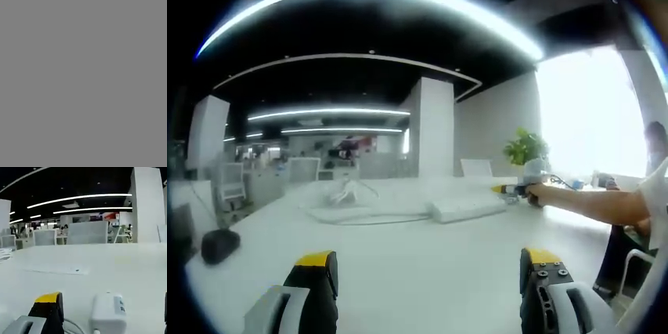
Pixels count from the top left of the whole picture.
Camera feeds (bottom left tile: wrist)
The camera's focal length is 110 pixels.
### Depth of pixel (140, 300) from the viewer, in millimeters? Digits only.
146

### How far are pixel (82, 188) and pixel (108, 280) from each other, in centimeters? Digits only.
424.2

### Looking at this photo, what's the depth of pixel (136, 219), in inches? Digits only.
88.4

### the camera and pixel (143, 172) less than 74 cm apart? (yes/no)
no

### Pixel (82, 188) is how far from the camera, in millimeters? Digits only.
3715

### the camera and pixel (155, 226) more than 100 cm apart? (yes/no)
yes

